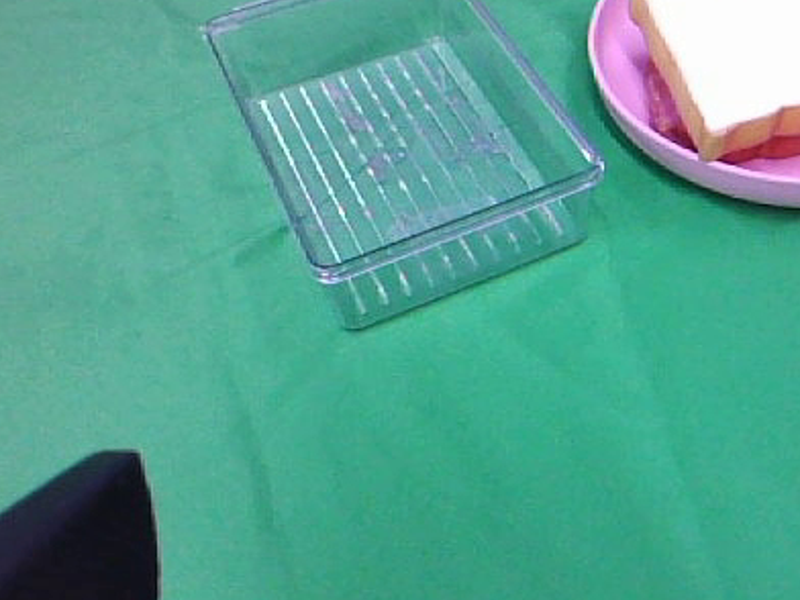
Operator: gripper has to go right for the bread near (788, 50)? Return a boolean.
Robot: true
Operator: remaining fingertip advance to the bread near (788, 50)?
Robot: 15.3in
